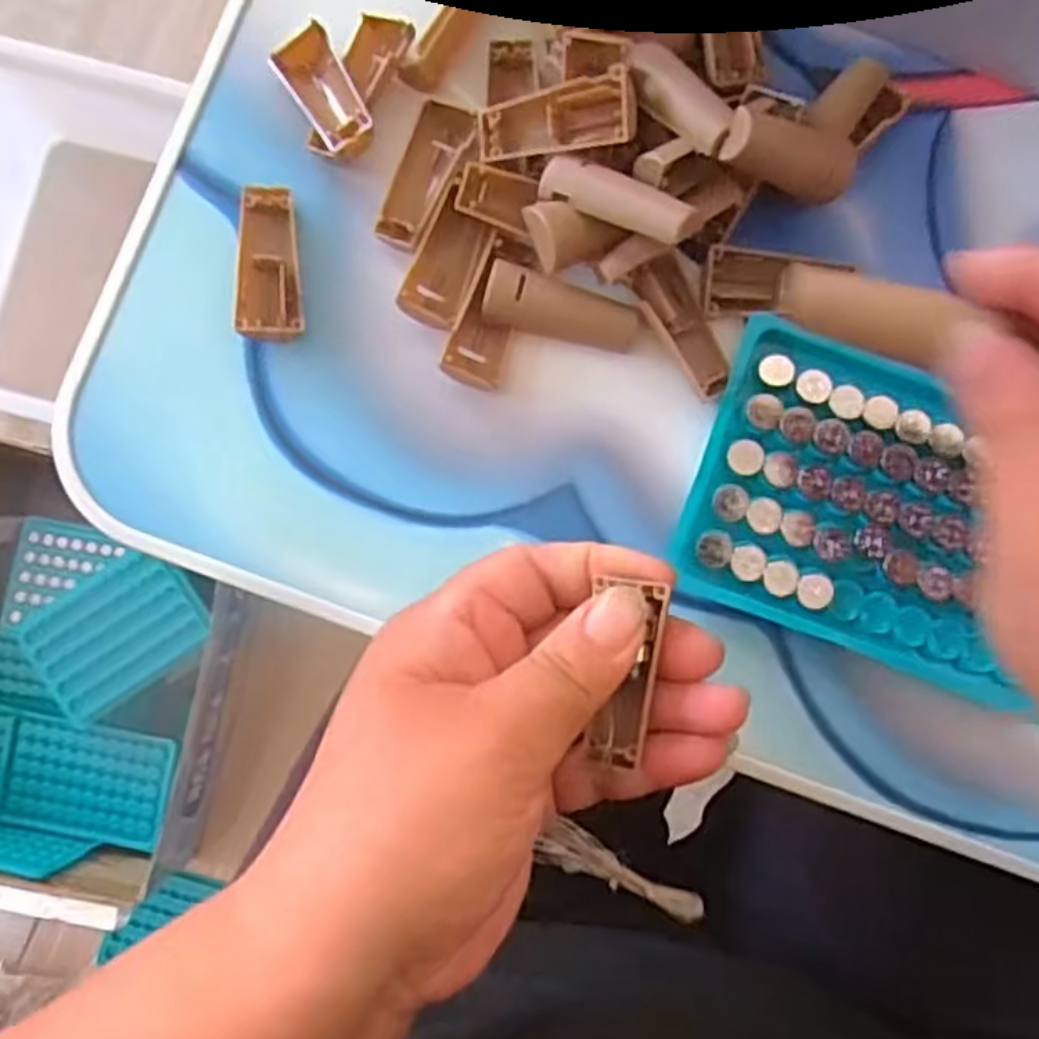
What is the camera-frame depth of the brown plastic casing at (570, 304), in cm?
29.4
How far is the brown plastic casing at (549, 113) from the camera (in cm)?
28.4
